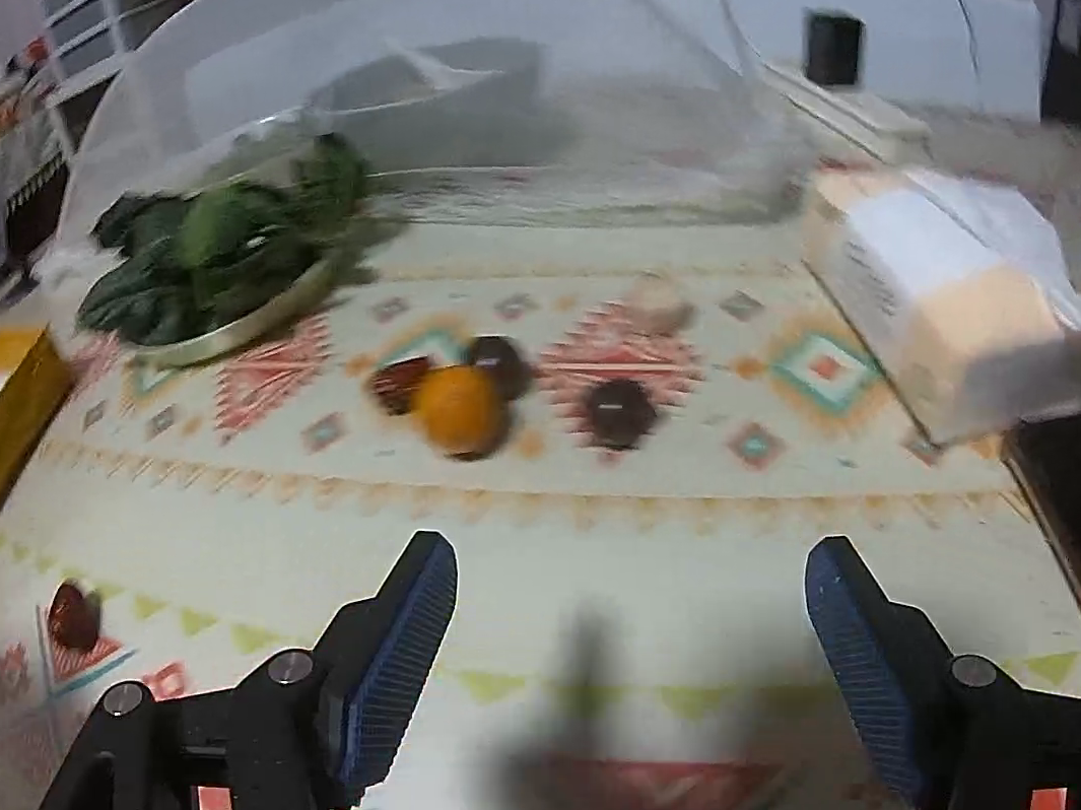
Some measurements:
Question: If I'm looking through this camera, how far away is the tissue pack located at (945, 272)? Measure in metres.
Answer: 0.217

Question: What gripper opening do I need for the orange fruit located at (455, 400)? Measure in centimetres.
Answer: 3.5

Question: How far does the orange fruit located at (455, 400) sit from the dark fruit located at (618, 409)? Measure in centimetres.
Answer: 6.1

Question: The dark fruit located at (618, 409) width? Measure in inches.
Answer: 1.0

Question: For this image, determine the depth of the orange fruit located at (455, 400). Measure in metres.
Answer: 0.224

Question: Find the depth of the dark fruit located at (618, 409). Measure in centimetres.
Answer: 23.1

